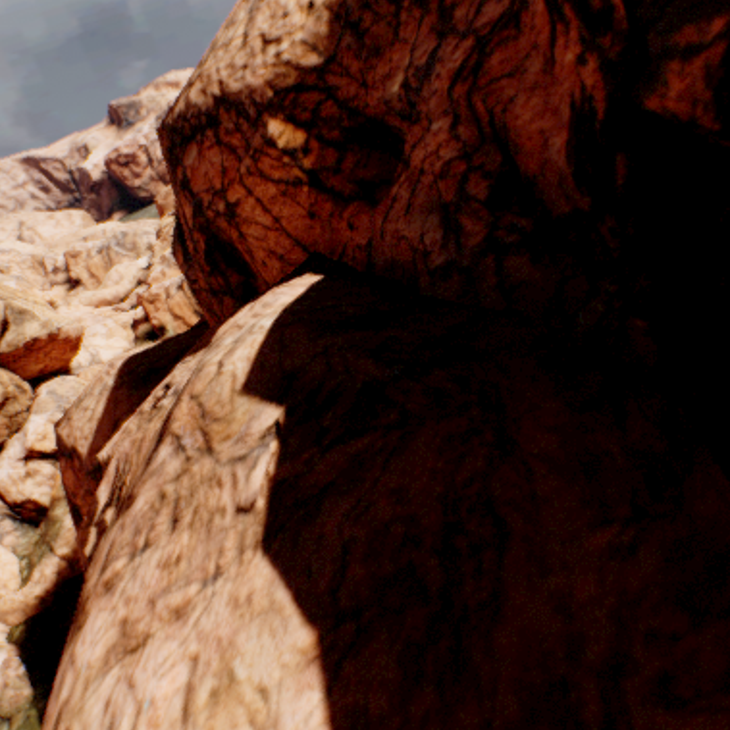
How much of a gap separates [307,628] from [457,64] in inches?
342

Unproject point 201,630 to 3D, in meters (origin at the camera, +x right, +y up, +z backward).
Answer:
(-1.86, -3.00, -6.94)

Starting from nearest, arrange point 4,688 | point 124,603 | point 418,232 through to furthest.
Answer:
point 124,603, point 418,232, point 4,688

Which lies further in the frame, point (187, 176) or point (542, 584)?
point (187, 176)

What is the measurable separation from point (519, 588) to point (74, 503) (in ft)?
81.5

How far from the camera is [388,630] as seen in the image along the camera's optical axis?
18.8 feet

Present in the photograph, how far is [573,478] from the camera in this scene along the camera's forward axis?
5.91 m

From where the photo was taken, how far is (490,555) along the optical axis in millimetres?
5728

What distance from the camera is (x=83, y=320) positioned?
56.5 m

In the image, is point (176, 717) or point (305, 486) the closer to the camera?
point (176, 717)

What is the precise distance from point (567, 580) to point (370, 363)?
390cm

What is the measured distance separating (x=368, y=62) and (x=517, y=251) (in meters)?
5.12

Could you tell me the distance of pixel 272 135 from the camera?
42.3ft

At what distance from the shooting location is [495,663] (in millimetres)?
5189

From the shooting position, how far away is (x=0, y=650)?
1311 inches

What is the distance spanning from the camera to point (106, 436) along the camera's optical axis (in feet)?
73.6

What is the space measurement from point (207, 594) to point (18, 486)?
39875 millimetres

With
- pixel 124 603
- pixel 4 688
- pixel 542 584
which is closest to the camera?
pixel 542 584

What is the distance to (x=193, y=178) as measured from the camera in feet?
50.6

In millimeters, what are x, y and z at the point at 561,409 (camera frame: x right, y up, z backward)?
(2128, -482, -6797)

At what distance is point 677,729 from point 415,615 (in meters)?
2.15

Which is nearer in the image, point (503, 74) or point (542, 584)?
point (542, 584)

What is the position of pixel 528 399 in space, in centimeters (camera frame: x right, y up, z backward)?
(184, -39, -704)
